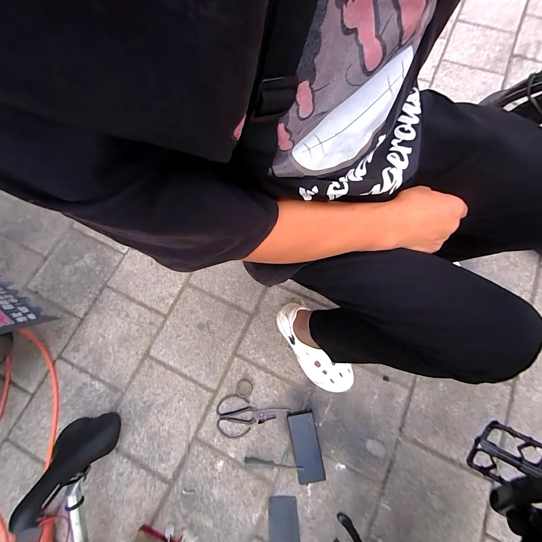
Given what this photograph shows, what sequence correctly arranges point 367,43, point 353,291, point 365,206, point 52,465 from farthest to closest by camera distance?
1. point 52,465
2. point 353,291
3. point 365,206
4. point 367,43

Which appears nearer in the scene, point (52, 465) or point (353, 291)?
point (353, 291)

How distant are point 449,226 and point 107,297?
3.101 ft

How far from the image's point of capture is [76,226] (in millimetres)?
927

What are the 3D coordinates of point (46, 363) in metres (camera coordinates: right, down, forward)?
(-0.684, 0.282, 0.793)

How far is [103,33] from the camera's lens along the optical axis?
101 millimetres

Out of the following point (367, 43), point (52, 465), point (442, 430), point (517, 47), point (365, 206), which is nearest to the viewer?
point (367, 43)

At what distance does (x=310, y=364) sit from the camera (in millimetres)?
709

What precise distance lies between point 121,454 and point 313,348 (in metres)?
0.615

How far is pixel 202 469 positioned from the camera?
70.4 cm

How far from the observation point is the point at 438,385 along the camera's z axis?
0.733m

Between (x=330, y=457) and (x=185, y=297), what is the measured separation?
62.4cm

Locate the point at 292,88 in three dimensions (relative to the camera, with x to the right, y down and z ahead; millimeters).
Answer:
(16, -132, 188)

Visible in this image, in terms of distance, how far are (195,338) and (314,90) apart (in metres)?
0.758

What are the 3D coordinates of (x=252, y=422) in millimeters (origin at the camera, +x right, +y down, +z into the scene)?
(-52, 430, 735)

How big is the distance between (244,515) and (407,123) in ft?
3.048

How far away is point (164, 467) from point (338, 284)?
721 millimetres

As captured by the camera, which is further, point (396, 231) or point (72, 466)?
point (72, 466)

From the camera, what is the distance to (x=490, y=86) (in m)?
0.993

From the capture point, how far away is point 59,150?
116 millimetres

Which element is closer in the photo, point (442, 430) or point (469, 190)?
point (469, 190)

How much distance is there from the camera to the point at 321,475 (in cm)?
66.9

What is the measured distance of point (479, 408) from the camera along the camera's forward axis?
2.330 ft
